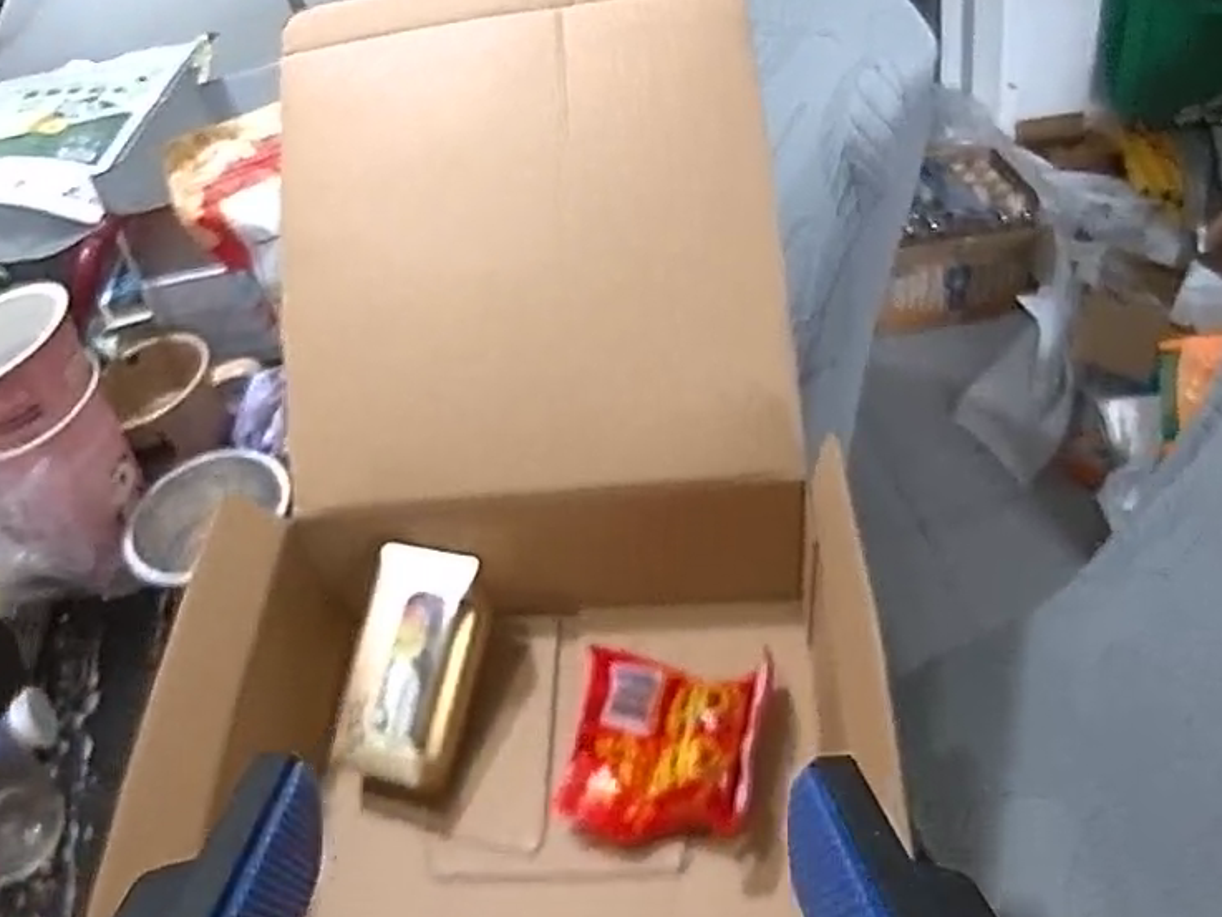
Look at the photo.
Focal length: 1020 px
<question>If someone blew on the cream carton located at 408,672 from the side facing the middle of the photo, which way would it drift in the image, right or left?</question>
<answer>left</answer>
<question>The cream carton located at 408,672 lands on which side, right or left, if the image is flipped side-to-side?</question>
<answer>right</answer>
